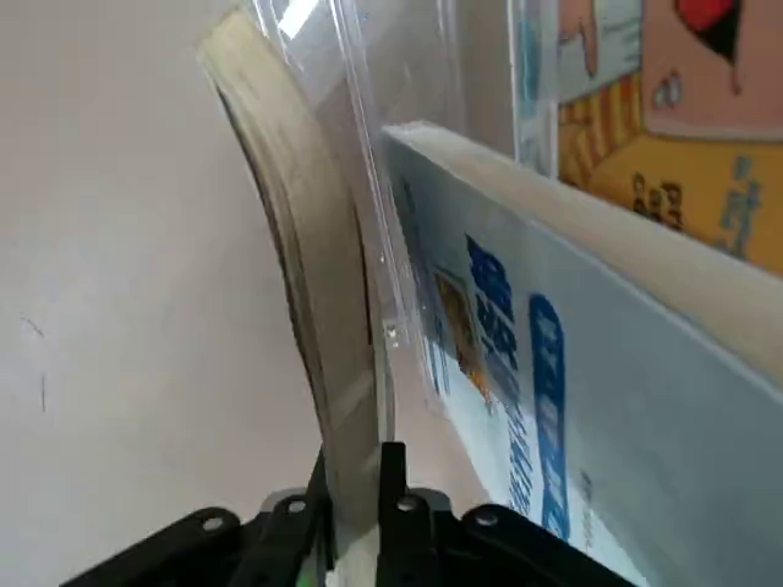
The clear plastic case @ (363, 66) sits twelve inches from the camera.
